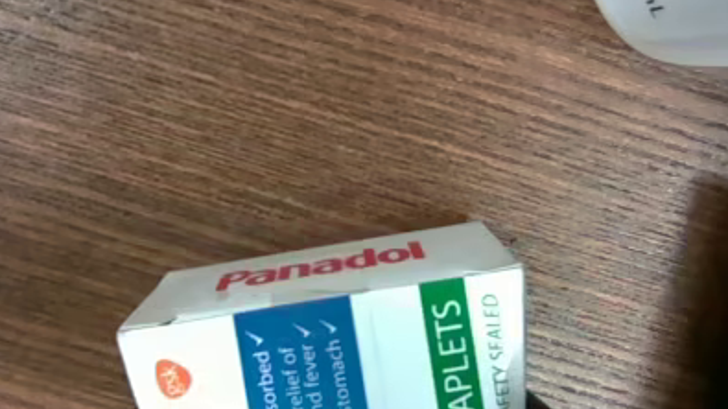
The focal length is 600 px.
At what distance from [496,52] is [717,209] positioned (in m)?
0.04

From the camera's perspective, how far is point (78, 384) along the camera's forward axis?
10.2cm

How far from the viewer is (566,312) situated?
0.10 meters

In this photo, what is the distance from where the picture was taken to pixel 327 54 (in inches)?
3.57

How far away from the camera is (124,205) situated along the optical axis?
9.5cm

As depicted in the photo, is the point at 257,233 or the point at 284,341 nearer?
the point at 284,341

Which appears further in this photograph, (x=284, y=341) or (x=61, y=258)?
(x=61, y=258)

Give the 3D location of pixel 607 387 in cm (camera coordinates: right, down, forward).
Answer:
(4.3, 3.2, 10.5)

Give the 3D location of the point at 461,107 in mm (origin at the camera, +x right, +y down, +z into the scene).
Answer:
(15, -15, 94)

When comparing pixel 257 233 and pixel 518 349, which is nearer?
pixel 518 349

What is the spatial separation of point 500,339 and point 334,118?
0.137ft

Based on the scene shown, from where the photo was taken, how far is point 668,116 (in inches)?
3.74

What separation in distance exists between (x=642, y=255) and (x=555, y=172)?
0.02 meters

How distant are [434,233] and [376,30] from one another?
0.107 feet

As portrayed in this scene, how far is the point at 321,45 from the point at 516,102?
0.03m

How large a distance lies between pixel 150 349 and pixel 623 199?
2.96 inches

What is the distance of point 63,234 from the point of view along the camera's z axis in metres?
0.10

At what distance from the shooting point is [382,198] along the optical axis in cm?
9.6

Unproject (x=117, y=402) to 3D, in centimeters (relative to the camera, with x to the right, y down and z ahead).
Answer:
(-4.3, 3.4, 10.3)

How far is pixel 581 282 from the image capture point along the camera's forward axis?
10.1 centimetres

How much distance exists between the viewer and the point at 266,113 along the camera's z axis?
0.09 m
